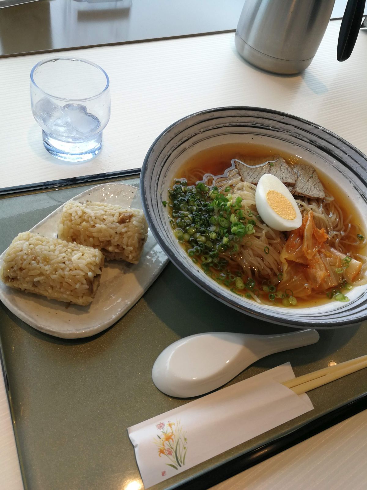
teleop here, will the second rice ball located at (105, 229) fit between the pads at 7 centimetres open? Yes
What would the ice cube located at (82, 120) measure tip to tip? Roughly 3.7 centimetres
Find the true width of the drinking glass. Roughly 7.3 centimetres
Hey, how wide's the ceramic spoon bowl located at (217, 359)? Roughly 3.7 centimetres
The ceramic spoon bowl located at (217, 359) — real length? Roughly 12.0 centimetres
